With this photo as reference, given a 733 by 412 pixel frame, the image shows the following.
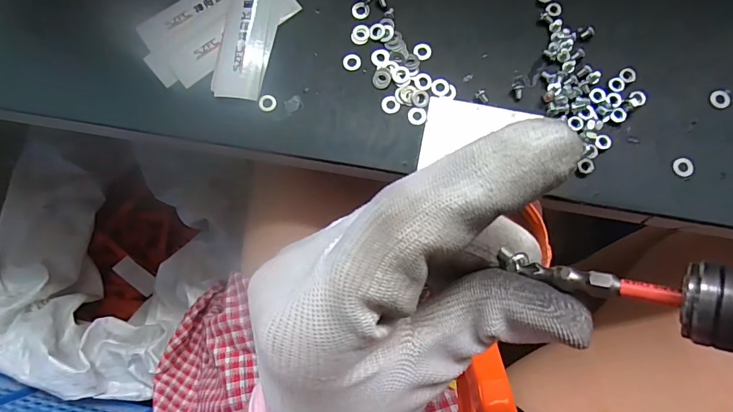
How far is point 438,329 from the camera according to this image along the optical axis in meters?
0.121

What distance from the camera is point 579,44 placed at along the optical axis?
28.3cm

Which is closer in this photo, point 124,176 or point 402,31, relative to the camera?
point 402,31

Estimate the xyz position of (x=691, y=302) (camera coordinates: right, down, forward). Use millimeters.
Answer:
(71, 21, 92)

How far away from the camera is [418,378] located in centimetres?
12.2

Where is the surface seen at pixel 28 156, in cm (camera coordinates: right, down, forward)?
(-43.9, -6.4, 54.4)

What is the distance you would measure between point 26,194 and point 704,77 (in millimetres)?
725

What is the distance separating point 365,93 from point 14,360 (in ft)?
1.674

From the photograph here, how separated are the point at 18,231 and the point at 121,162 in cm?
15.3

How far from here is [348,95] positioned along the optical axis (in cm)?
28.4

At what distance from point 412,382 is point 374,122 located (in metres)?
0.190

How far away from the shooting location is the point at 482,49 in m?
0.289

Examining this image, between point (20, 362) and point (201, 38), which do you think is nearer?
point (201, 38)

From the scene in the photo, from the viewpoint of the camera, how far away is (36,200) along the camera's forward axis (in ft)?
1.800

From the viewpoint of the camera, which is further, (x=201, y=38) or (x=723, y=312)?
(x=201, y=38)

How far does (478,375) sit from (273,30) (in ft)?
0.831

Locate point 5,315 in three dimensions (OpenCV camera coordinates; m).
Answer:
(-0.443, 0.135, 0.514)

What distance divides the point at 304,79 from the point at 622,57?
21.9 cm

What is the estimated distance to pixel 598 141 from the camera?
267mm

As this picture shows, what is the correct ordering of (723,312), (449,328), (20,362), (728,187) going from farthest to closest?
(20,362) → (728,187) → (449,328) → (723,312)

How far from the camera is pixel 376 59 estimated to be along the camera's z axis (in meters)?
0.286

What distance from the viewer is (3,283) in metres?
0.536

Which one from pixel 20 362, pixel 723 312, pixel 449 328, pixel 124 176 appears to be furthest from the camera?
pixel 124 176
